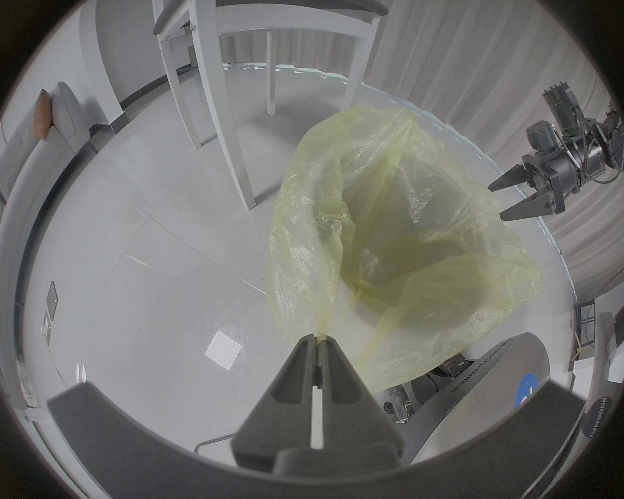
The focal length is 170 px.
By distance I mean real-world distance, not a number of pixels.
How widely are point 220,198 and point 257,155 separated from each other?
190 mm

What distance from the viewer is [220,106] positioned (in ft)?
0.558

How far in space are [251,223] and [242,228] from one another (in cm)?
2.2

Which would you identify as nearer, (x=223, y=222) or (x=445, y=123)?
(x=223, y=222)

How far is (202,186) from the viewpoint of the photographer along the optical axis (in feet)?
1.350

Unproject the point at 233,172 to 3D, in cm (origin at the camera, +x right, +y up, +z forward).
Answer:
(-15.3, 15.1, 28.8)

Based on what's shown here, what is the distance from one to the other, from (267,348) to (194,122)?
919 mm

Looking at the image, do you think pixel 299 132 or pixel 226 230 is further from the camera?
pixel 299 132

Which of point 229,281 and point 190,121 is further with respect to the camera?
point 190,121

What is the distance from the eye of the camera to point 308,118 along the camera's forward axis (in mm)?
595

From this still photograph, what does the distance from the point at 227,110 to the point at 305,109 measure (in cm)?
63.1

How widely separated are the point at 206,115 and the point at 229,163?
648mm

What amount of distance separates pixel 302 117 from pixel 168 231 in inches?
25.61

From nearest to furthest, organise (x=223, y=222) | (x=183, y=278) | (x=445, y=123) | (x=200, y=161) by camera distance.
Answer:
(x=183, y=278), (x=223, y=222), (x=200, y=161), (x=445, y=123)

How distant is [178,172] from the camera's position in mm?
425

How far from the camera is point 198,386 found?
0.782ft

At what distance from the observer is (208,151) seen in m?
0.467

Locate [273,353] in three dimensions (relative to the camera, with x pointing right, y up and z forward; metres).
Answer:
(-0.075, -0.197, 0.288)

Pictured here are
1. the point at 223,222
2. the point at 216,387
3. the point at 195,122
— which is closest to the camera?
the point at 216,387

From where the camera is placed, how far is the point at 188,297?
30.4cm

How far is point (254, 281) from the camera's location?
1.103ft

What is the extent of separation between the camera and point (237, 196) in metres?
0.409

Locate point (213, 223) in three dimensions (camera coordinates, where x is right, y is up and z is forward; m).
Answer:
(-0.243, 0.068, 0.374)
